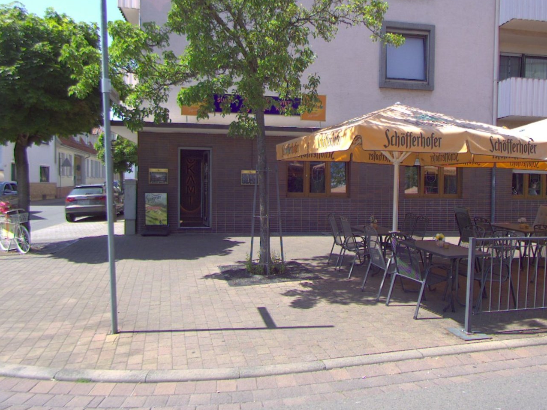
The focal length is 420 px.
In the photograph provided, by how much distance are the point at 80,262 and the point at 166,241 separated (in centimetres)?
241

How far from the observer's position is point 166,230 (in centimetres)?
1161

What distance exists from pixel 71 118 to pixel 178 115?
2892mm

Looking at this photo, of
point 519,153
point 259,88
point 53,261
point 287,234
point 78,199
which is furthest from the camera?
point 78,199

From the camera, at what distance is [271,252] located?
27.1 ft

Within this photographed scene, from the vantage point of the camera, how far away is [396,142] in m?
4.77

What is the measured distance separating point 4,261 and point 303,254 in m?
5.56

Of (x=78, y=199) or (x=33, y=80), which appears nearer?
(x=33, y=80)

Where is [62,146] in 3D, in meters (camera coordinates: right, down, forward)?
(-18.65, -4.98, 38.02)

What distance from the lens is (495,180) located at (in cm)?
1334

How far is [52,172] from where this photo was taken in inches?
1382

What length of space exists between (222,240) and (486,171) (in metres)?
8.80

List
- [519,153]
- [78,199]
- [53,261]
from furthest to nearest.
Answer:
[78,199]
[53,261]
[519,153]

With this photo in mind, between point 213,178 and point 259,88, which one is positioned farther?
point 213,178

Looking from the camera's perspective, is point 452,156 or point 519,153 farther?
point 452,156

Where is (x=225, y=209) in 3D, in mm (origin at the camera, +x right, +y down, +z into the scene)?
(-1351, 120, 12069)

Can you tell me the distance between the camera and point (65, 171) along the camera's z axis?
38.7 metres

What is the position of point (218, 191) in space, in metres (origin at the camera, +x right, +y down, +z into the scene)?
(-1.54, -0.37, 12.00)

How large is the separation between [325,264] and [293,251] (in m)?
1.22

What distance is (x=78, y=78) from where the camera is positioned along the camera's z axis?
6.75 meters

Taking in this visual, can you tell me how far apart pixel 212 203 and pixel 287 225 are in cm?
223

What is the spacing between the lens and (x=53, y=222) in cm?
1557

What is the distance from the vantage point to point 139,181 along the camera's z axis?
11677 mm
